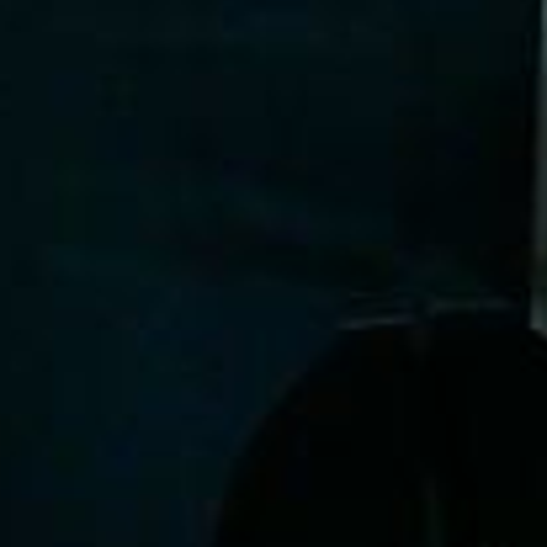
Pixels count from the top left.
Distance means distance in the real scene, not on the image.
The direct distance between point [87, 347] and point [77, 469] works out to 28 mm.
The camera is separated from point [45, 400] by 248 mm.
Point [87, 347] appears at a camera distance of 243 mm.
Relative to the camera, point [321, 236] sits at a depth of 227 mm.
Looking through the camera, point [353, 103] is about 220 mm away.
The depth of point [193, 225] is 232 mm.
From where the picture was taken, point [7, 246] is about 241 mm away.
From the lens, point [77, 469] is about 251 mm away.
